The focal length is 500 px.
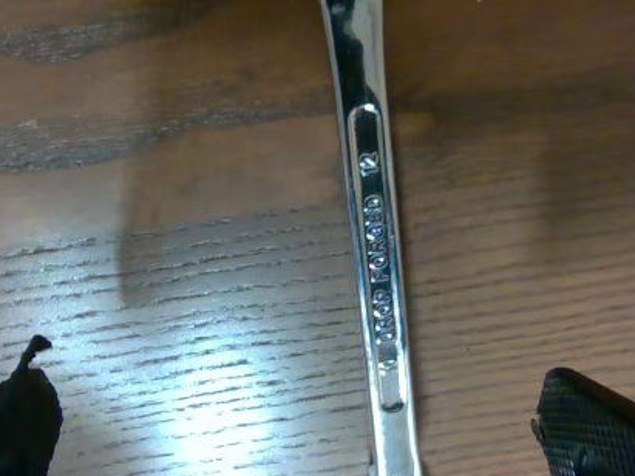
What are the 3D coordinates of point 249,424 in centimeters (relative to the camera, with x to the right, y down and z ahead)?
(-1.8, 4.8, 12.9)

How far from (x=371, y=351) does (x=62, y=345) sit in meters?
0.073

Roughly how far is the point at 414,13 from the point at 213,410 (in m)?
0.102

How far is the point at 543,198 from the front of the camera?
111mm

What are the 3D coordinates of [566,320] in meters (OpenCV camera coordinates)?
(0.059, 0.020, 0.123)

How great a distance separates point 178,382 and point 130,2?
0.282 ft

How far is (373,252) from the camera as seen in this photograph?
109 mm

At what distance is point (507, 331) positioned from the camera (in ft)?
0.403

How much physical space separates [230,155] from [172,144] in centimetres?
1.2

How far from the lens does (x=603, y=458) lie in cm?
7.9

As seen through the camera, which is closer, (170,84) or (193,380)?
(170,84)

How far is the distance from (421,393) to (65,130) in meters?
0.103

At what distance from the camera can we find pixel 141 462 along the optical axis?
0.132 meters

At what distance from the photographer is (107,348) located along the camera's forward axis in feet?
0.387

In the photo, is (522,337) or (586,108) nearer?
(586,108)

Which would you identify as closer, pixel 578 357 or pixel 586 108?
pixel 586 108

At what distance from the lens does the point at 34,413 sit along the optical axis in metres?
0.085

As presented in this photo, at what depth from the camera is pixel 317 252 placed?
112 millimetres

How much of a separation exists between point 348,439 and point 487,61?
0.097m

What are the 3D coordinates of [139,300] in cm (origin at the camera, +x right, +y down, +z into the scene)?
(-4.1, 1.4, 11.4)

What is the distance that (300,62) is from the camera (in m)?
0.097
